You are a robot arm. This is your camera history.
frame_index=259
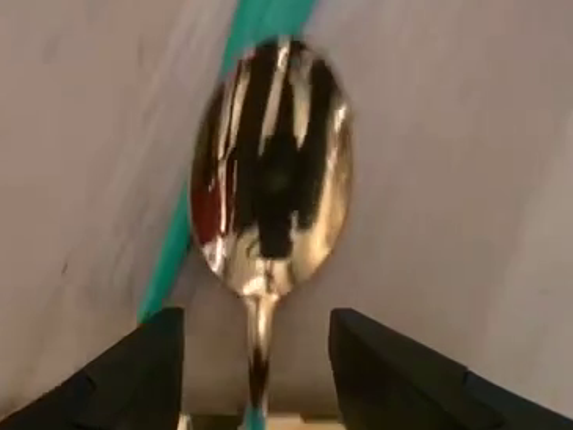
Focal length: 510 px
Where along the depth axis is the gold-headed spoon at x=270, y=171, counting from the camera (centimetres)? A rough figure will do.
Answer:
The range from the camera to the gold-headed spoon at x=270, y=171 is 10 centimetres.
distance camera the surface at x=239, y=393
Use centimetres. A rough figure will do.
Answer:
Relative to the camera, the surface at x=239, y=393 sits at a depth of 11 centimetres.
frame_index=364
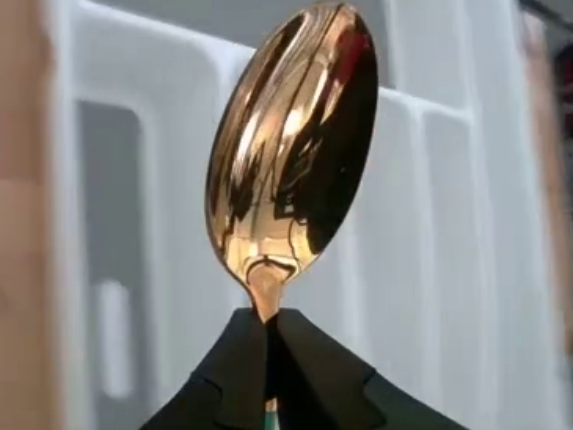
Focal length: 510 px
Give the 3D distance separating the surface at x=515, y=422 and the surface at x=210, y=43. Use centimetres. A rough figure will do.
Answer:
A straight line from the surface at x=515, y=422 to the surface at x=210, y=43 would be 27 centimetres long.
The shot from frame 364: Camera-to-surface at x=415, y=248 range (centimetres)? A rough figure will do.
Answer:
The surface at x=415, y=248 has a depth from the camera of 27 centimetres.
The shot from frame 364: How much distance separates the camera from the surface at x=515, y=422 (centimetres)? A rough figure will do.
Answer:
The camera sees the surface at x=515, y=422 at a depth of 30 centimetres.
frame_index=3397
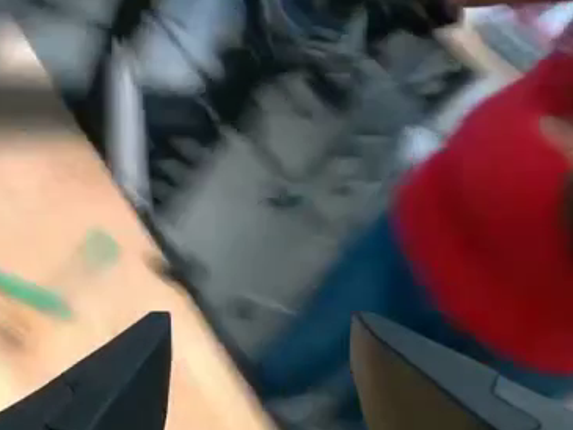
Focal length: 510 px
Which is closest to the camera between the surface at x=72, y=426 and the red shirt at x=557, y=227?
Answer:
The surface at x=72, y=426 and the red shirt at x=557, y=227 differ in depth, and the closer of them is the surface at x=72, y=426.
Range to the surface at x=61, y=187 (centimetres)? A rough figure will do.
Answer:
The camera is separated from the surface at x=61, y=187 by 49 centimetres.
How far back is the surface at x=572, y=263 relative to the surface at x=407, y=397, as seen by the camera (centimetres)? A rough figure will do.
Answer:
The surface at x=572, y=263 sits deeper in the scene than the surface at x=407, y=397, by 45 centimetres.
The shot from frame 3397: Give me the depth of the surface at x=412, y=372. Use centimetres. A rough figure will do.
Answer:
Along the camera's viewing axis, the surface at x=412, y=372 is 8 centimetres out.
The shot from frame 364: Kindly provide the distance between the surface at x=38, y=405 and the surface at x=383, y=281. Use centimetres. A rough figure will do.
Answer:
Taking depth into account, the surface at x=38, y=405 and the surface at x=383, y=281 are 18 centimetres apart.
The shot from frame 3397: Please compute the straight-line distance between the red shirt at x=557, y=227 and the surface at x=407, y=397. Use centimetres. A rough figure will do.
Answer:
As the crow flies, the red shirt at x=557, y=227 to the surface at x=407, y=397 is 51 centimetres.
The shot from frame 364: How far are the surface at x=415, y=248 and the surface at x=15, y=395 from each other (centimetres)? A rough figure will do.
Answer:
The direct distance between the surface at x=415, y=248 and the surface at x=15, y=395 works out to 20 centimetres.
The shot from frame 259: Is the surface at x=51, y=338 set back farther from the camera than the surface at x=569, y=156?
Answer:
Nope
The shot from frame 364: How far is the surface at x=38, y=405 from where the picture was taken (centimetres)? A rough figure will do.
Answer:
The z-distance from the camera to the surface at x=38, y=405 is 15 centimetres.
